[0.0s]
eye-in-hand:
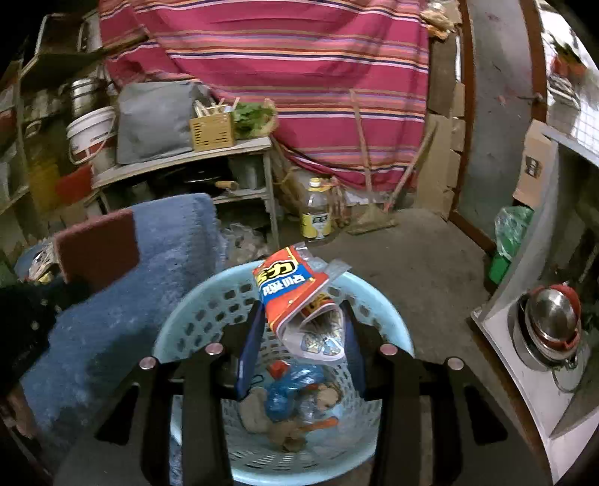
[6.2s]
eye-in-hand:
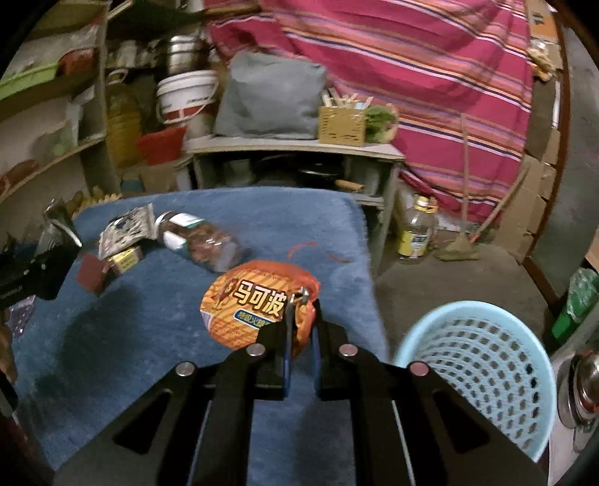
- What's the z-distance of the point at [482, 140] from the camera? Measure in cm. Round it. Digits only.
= 89
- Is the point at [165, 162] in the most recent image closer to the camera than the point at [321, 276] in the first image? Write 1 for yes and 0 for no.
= 0
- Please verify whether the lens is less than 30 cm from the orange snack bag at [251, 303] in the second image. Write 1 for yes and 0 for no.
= 1
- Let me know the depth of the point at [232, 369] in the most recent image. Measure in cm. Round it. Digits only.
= 7
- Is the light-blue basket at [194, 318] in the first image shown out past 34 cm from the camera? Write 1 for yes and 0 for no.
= 0
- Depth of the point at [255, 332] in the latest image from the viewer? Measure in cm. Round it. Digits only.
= 13
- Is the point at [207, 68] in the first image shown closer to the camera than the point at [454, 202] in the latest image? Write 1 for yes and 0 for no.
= 1
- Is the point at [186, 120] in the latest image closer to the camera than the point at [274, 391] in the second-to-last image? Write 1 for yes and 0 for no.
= 0
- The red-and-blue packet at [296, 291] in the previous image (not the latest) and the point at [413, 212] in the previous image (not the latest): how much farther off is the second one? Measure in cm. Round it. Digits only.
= 133
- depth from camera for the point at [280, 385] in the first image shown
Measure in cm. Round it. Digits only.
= 32
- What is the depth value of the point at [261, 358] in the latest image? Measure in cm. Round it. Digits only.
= 7
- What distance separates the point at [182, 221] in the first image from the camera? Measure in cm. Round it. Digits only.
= 40
